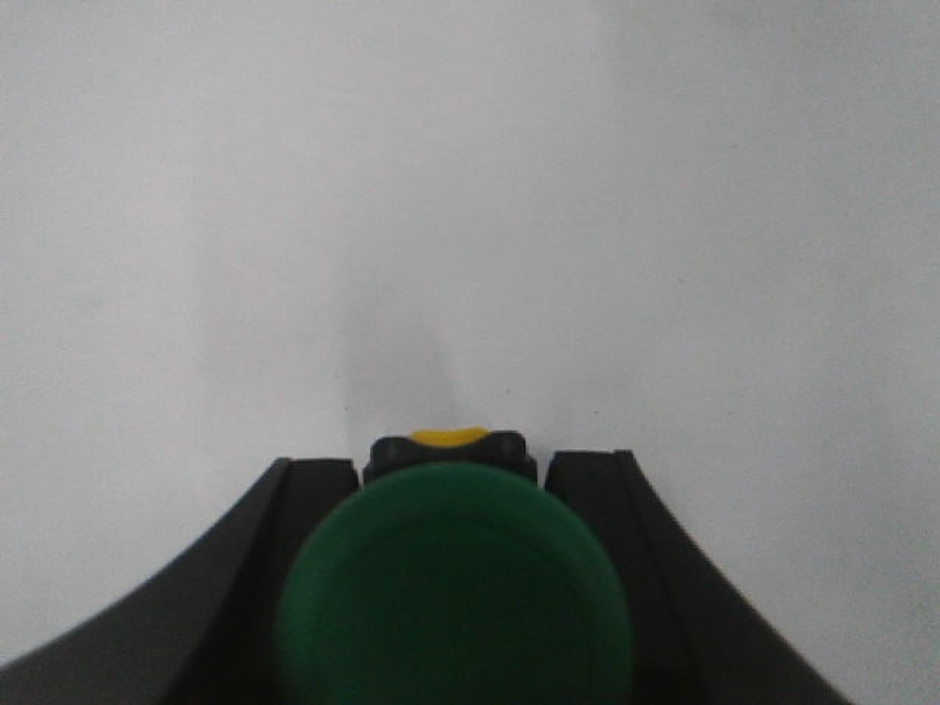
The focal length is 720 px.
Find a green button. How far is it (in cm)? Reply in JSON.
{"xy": [451, 586], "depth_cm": 7.6}
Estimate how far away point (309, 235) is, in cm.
16.1
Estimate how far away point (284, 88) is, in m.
0.164
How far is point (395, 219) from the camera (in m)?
0.161
